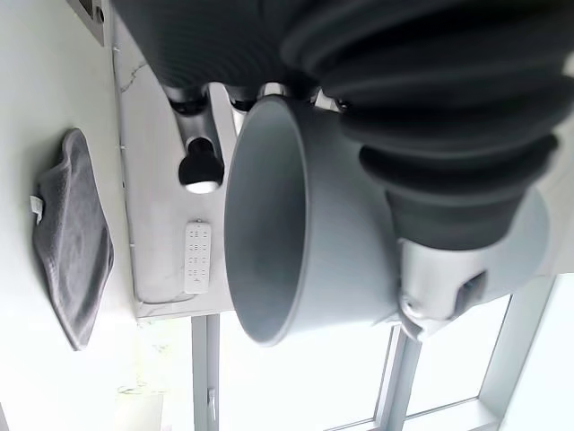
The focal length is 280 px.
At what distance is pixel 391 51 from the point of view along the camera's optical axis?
48mm

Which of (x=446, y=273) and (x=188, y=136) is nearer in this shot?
(x=446, y=273)

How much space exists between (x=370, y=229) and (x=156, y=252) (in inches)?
30.22

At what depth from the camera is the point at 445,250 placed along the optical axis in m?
0.071

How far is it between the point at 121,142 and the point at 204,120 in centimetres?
58.3

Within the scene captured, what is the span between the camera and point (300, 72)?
0.256 feet

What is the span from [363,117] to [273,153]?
0.077 m

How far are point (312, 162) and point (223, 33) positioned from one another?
0.120 feet

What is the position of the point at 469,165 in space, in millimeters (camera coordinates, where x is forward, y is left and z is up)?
(56, -36, 13)

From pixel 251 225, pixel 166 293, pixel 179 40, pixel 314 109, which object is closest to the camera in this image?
pixel 179 40

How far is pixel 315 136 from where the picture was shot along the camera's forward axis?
0.278 feet

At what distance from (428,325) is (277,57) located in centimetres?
8.9

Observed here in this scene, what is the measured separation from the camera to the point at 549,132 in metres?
0.051

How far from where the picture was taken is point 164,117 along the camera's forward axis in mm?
665

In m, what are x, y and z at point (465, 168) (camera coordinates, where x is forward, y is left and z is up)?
(0.056, -0.035, 0.013)

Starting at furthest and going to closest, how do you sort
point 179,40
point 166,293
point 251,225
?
point 166,293 → point 251,225 → point 179,40

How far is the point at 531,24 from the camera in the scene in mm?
40

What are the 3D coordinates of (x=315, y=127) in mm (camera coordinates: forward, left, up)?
(87, -8, 33)

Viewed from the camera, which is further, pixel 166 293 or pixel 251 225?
pixel 166 293

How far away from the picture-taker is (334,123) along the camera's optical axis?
3.57 inches

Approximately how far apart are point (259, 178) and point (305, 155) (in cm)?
6.3

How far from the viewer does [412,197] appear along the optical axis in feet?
0.209

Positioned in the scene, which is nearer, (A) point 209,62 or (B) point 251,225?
(A) point 209,62
